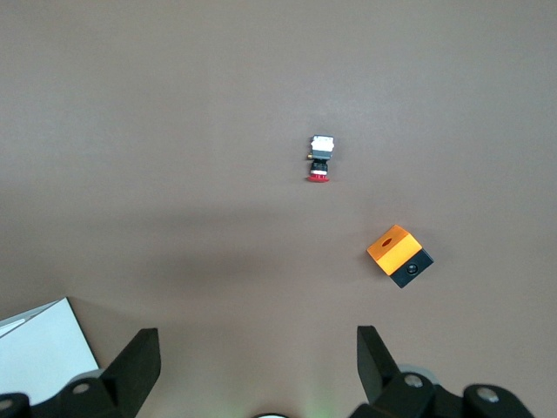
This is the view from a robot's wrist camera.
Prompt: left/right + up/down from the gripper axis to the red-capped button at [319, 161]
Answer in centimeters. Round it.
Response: 8 centimeters right; 9 centimeters up

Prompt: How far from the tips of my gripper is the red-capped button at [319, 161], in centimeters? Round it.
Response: approx 45 centimeters

